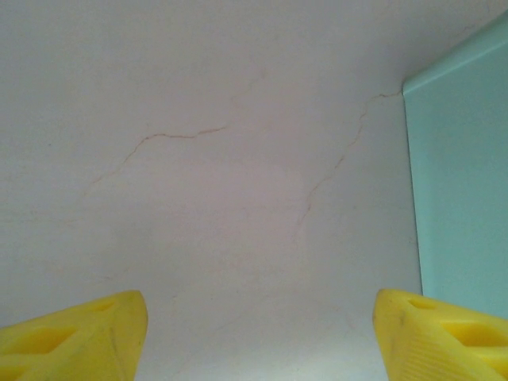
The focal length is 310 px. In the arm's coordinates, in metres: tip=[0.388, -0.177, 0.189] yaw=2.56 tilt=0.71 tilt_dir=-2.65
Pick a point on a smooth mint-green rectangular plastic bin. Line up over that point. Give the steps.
Smooth mint-green rectangular plastic bin: at (456, 99)
Going straight down, the gripper lands at: (179, 266)
Gap right in the image ~ 0.241 m
Gap up in the image ~ 0.148 m
Image right, in the arm's axes = (cos(yaw), sin(yaw)) = (cos(2.56), sin(2.56)) = (-0.836, 0.549)
Image up, in the arm's axes = (-sin(yaw), cos(yaw)) = (-0.549, -0.836)
Move = gap right * image right + gap up * image up = 0.241 * (-0.836, 0.549) + 0.148 * (-0.549, -0.836) = (-0.283, 0.009) m
Target = tip + move = (0.388, -0.177) + (-0.283, 0.009) = (0.105, -0.168) m
Distance to move = sqrt((-0.283)**2 + 0.009**2) = 0.283 m
Lined up to begin with (within 0.02 m)? 0.283 >= 0.02, so no
